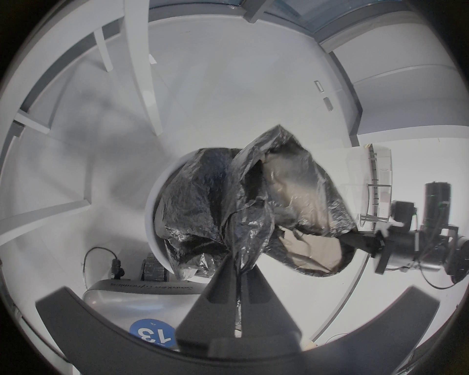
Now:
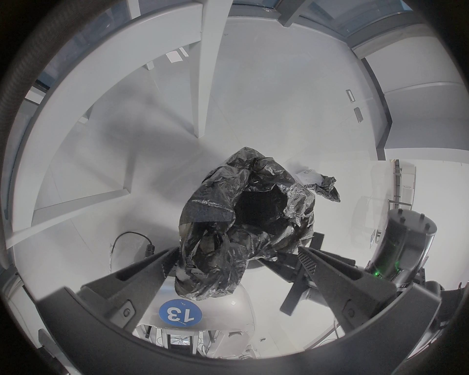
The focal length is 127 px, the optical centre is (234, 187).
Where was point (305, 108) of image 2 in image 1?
[272, 98]
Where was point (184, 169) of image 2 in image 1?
[144, 171]
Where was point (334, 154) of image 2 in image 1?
[307, 142]
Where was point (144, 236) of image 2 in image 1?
[110, 251]
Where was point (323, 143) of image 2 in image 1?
[294, 131]
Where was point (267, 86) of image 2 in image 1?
[229, 78]
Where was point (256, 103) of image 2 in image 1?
[219, 95]
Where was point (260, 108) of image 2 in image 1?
[223, 100]
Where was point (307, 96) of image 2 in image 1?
[274, 85]
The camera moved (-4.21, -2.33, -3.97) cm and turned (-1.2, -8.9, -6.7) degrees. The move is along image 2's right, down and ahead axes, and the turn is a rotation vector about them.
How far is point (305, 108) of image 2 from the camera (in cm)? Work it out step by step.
In image 1: (272, 98)
Lens distortion: too large to triangulate
Depth ≈ 51.7 cm
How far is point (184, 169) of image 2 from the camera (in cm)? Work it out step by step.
In image 1: (144, 171)
Lens distortion: too large to triangulate
Depth ≈ 41.0 cm
